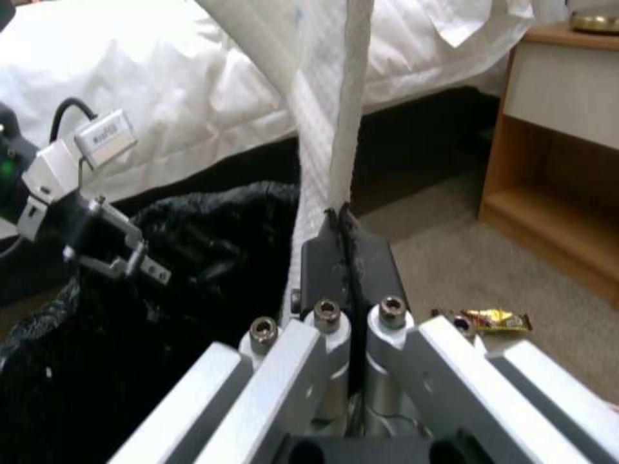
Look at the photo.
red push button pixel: Not found
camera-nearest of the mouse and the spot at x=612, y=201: Not in the image
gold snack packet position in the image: x=493, y=318
